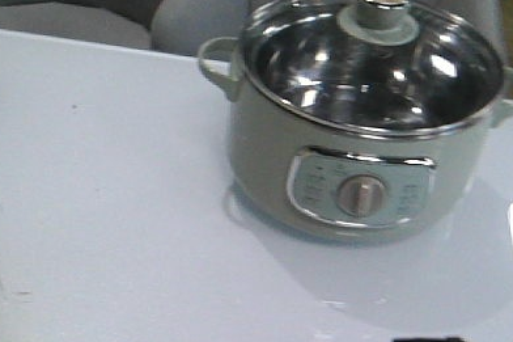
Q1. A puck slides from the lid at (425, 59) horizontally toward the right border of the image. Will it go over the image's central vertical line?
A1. no

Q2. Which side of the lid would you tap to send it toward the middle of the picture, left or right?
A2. right

